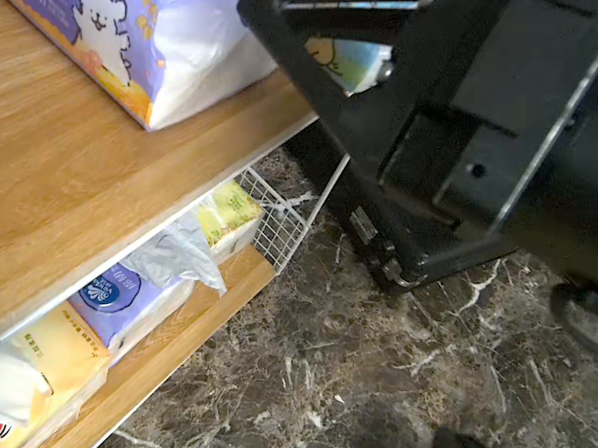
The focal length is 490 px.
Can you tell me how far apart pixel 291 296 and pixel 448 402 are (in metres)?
0.163

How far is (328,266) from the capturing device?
53.7 centimetres

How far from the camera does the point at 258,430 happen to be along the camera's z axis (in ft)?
1.330

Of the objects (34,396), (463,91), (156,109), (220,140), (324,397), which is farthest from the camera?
(324,397)

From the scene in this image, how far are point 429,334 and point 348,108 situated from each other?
43.2 centimetres

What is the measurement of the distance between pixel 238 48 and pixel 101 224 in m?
0.087

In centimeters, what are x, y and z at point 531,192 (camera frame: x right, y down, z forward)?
(5.6, -0.8, 13.9)

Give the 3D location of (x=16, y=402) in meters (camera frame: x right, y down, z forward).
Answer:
(-0.166, 0.099, 0.271)

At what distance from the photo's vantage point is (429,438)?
18.54 inches

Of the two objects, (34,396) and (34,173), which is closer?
(34,173)

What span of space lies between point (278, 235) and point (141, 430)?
23.3 centimetres

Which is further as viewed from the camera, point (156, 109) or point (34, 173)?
point (156, 109)

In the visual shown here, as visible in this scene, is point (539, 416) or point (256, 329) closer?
point (256, 329)

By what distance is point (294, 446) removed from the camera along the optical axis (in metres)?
0.413

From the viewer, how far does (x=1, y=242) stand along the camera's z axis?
0.138 metres

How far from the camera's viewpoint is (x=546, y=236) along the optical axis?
0.475 ft

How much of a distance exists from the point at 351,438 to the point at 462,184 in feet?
1.171

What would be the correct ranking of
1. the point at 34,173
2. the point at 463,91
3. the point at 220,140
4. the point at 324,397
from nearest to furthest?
1. the point at 463,91
2. the point at 34,173
3. the point at 220,140
4. the point at 324,397

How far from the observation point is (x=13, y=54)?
18.3 cm

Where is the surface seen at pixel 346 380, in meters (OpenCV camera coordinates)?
(0.036, 0.127, 0.467)

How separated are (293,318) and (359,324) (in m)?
0.068

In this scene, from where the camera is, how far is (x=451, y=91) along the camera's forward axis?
0.132 m

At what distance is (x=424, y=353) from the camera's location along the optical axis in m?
0.524
